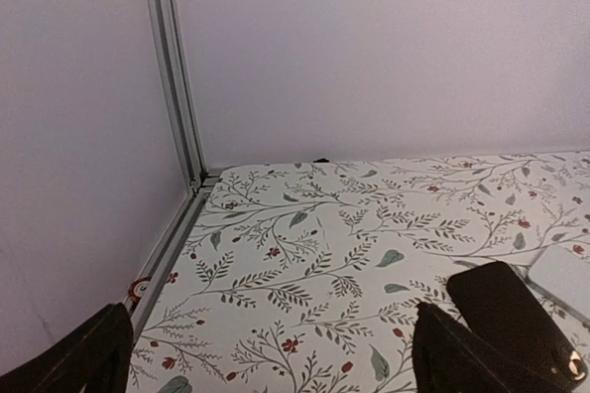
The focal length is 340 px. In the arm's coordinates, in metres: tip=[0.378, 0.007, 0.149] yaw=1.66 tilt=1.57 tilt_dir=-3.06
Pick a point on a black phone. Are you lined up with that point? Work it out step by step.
Black phone: pixel (498, 307)
Where the gripper would land if lowered vertically: below the picture
Error right in the picture ≈ 0.175 m
Error up in the picture ≈ 0.081 m
Picture right, in the arm's axes = (cos(yaw), sin(yaw)) = (cos(1.66), sin(1.66)) = (-0.089, 0.996)
Picture up, in the arm's axes = (-sin(yaw), cos(yaw)) = (-0.996, -0.089)
Move = error right × picture right + error up × picture up = 0.175 × (-0.089, 0.996) + 0.081 × (-0.996, -0.089) = (-0.096, 0.167) m
New position = tip + move = (0.378, 0.007) + (-0.096, 0.167) = (0.282, 0.174) m
Length of the move = √((-0.096)² + 0.167²) = 0.193 m
Lined up (within 0.02 m)? 0.193 ≥ 0.02, so no
